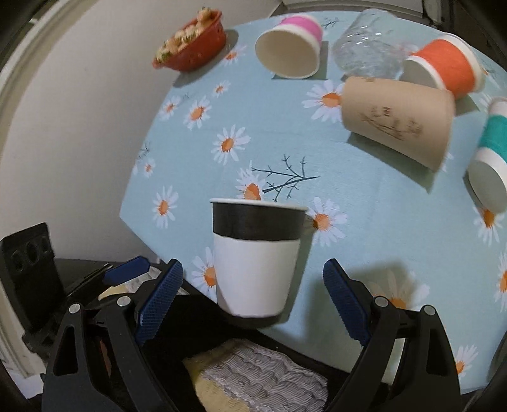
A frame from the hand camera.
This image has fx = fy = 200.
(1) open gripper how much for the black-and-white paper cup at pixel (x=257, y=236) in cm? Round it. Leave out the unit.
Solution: 6
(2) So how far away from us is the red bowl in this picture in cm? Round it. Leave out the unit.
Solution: 27
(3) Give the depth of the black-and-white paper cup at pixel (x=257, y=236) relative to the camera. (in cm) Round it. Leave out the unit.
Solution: 12
